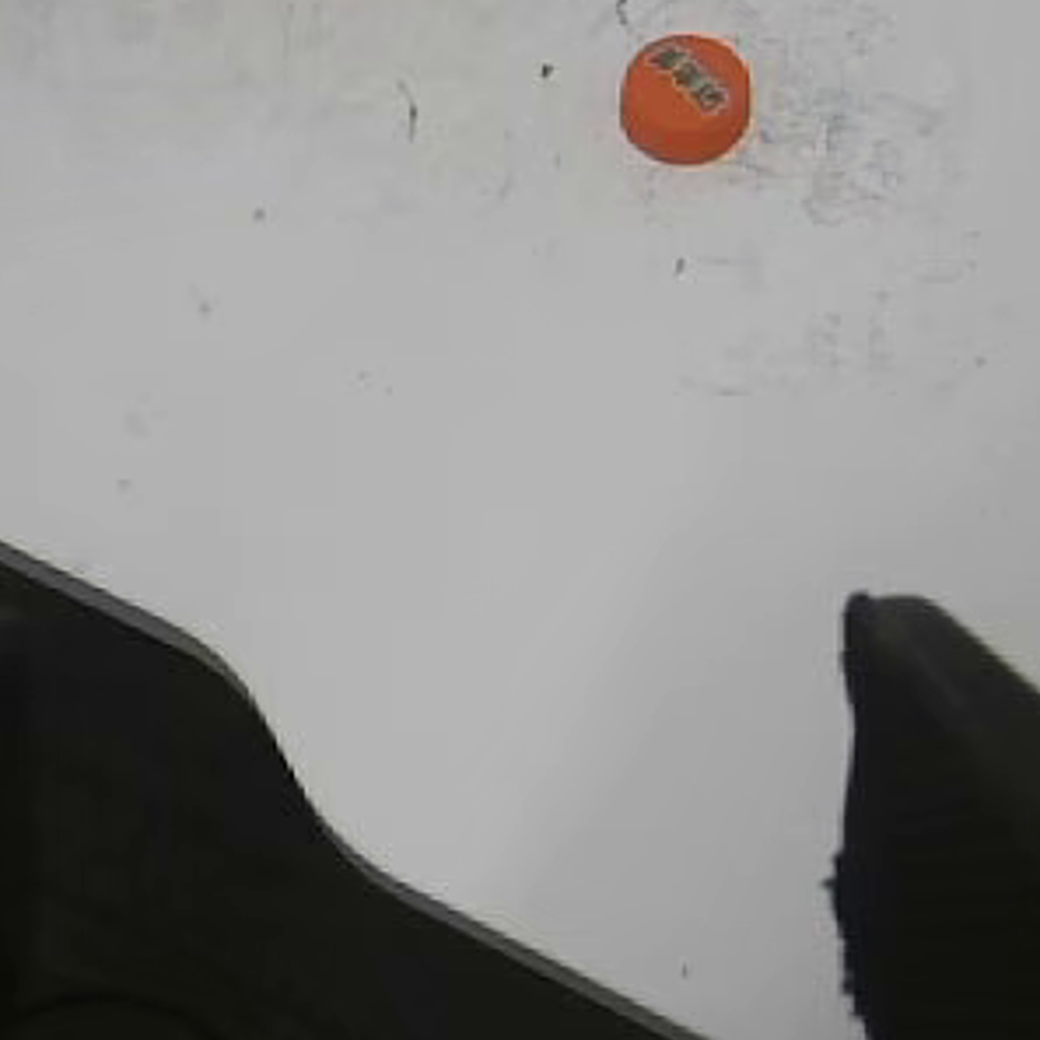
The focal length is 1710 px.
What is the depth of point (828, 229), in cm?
38.5
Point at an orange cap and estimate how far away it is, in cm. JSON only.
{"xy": [684, 99], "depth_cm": 38.8}
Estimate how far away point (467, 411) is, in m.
0.365
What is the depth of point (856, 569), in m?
0.343
